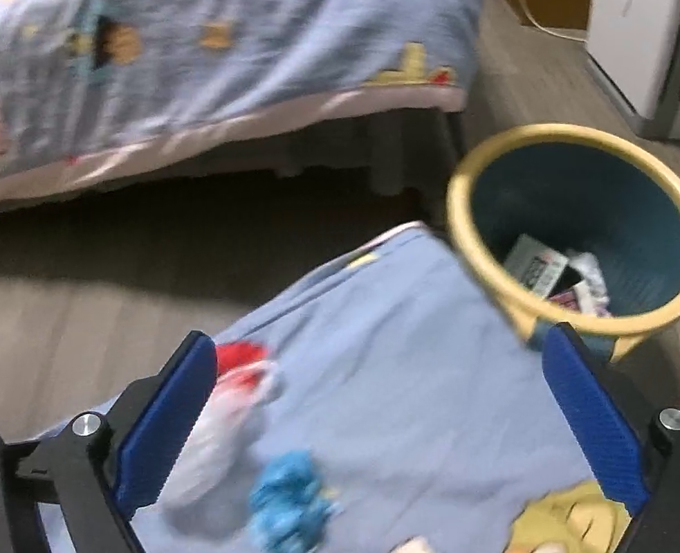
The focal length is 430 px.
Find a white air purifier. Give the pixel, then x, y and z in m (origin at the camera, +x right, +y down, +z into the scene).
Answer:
(671, 1), at (0.629, -0.504, 0.495)

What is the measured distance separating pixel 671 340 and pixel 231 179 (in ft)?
2.730

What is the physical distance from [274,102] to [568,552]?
0.462m

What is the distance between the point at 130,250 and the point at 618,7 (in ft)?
3.937

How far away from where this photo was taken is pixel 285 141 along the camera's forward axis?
52.2 cm

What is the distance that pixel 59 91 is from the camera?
487 mm

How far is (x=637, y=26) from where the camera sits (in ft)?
2.101

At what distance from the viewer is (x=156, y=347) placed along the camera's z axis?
0.620 meters

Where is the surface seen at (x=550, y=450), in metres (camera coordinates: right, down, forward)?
(0.140, 0.125, 0.250)

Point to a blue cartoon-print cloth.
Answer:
(381,313)

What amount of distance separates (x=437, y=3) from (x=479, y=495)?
38.7 centimetres

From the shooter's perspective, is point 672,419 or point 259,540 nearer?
point 672,419

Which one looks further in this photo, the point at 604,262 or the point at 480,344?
the point at 604,262

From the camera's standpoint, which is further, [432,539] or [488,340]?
[488,340]

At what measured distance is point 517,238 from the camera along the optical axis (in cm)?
50.4

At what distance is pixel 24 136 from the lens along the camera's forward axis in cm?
53.4

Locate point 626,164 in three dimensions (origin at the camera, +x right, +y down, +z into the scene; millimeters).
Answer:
(311, -114, 375)

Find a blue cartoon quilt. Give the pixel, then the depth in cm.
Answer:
(160, 35), 43.0 cm

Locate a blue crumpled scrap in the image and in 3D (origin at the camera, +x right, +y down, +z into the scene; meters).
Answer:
(287,509), at (-0.035, 0.147, 0.237)

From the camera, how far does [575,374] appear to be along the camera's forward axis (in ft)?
0.300

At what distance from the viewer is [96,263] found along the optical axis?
74.0cm
